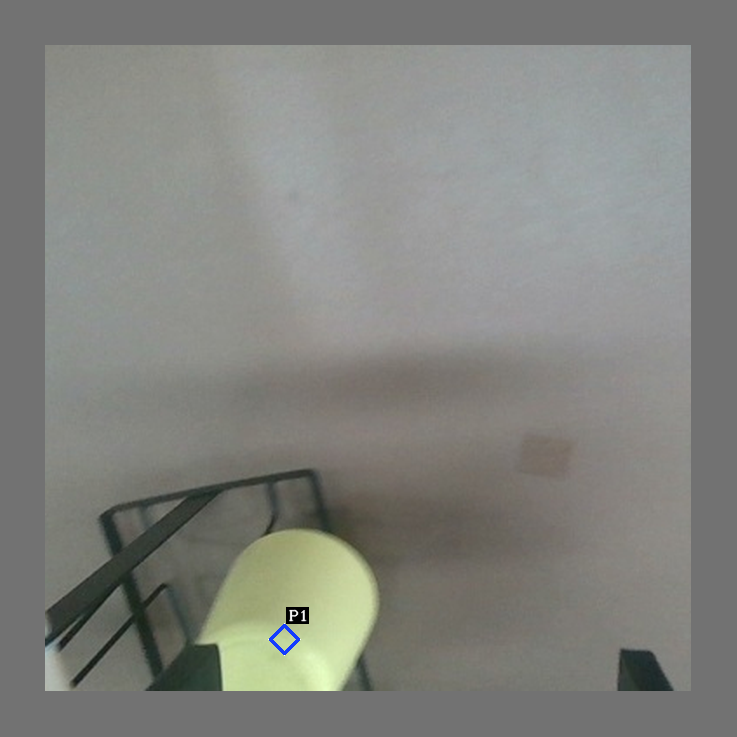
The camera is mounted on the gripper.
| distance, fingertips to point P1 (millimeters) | 117 |
